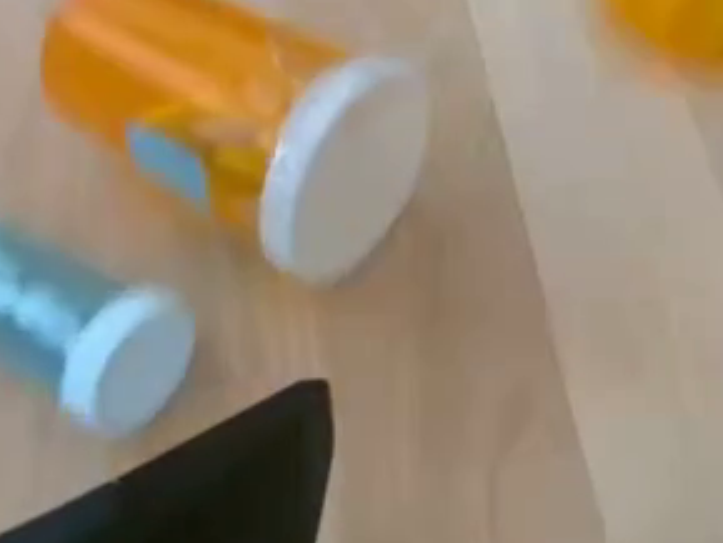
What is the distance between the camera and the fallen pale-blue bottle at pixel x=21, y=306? Somewhere near 15.9 cm.
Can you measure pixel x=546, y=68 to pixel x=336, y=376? About 9.2 cm apart.
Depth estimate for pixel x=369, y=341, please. About 16.9 cm from the camera.
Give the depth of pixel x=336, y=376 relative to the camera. The camera is 16.6 cm from pixel x=336, y=376.
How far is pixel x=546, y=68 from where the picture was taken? It's roughly 19.6 cm from the lens.
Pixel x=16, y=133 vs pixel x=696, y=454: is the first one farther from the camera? Yes.
